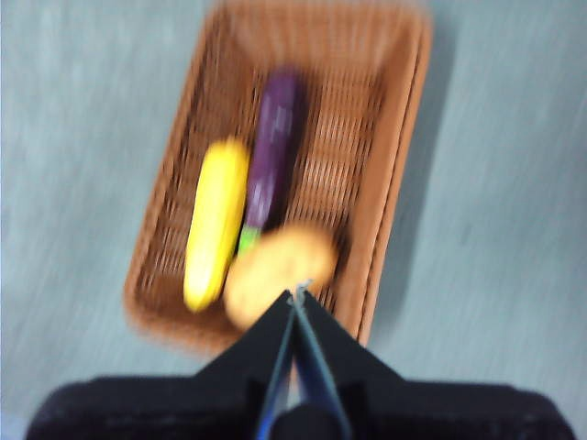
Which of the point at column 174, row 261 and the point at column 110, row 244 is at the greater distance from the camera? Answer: The point at column 110, row 244
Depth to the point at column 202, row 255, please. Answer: 0.333 metres
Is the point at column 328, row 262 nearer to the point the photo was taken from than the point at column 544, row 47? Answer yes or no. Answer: Yes
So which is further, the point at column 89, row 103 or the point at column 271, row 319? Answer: The point at column 89, row 103
